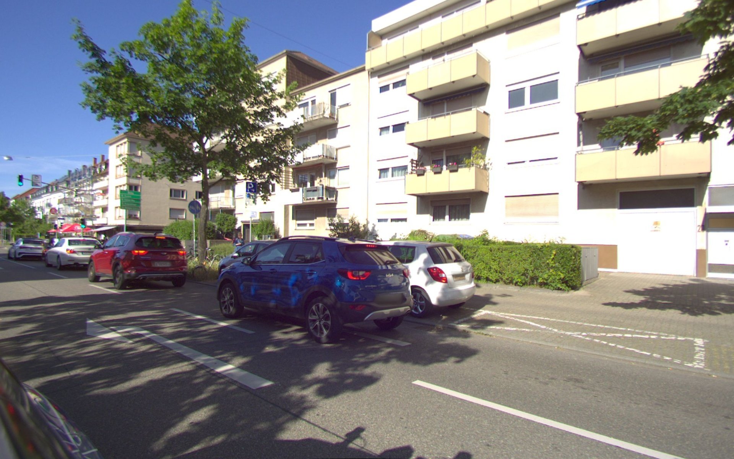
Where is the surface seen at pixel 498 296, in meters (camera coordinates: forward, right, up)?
(10.07, 3.63, -1.75)

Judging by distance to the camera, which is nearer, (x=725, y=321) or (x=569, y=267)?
(x=725, y=321)

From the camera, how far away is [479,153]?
18.9 meters

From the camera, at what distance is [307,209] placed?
28.5m

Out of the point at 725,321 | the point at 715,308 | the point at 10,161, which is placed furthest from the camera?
the point at 10,161

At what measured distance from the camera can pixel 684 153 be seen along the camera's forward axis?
1316 centimetres

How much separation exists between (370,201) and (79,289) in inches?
648

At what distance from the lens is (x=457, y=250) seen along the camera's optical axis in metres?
8.19

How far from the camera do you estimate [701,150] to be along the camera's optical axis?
12889mm

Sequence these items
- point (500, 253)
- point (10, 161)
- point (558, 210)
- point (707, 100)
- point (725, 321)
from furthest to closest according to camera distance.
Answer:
point (10, 161)
point (558, 210)
point (500, 253)
point (725, 321)
point (707, 100)

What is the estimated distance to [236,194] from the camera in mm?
34293

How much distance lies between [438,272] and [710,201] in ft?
43.0

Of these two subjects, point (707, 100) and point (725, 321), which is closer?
point (707, 100)

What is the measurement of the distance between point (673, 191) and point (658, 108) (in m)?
12.6

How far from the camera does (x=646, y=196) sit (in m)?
15.1

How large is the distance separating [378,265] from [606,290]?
335 inches

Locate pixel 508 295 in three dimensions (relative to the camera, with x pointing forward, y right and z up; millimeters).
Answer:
(10271, 3958, -1746)

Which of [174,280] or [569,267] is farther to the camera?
[174,280]

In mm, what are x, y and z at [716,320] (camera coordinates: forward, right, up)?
(7097, 6602, -1665)

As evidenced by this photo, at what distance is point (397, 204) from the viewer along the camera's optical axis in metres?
23.2

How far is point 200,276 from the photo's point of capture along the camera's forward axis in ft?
45.7

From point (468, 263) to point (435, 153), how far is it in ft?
47.6

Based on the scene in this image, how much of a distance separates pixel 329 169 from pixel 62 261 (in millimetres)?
16031
